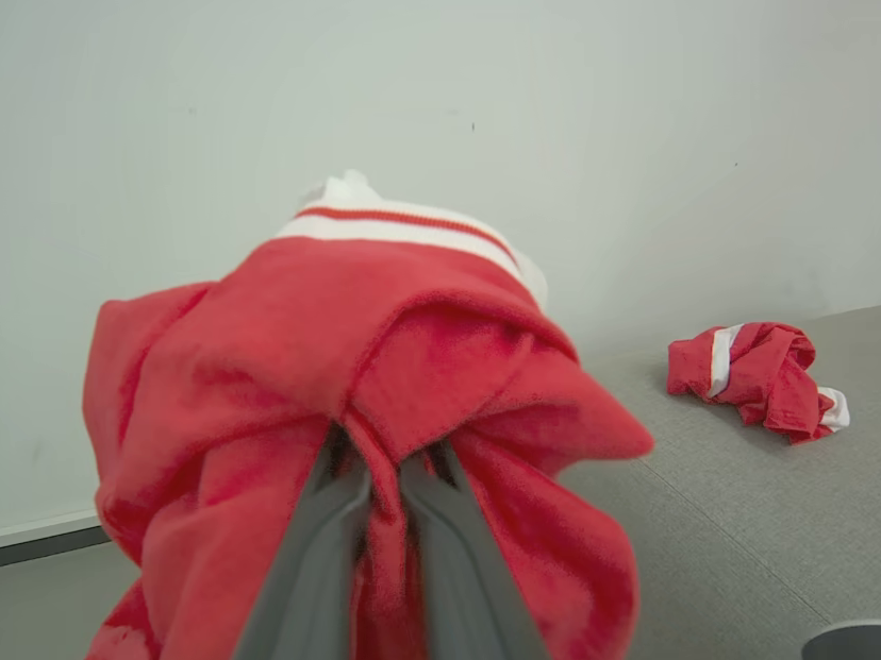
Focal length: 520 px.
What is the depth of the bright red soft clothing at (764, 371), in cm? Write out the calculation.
Actual size ≈ 11.3 cm
Opposite edges: (744, 422), (783, 324)
Size in the image = √((783 − 744)² + (422 − 324)²) = 105 px
Distance from the camera = focal length × actual size / size in the image = 520 × 11.3 / 105 = 56.0 cm
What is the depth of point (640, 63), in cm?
74.5
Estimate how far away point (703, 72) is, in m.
0.794
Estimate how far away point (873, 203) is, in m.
1.136
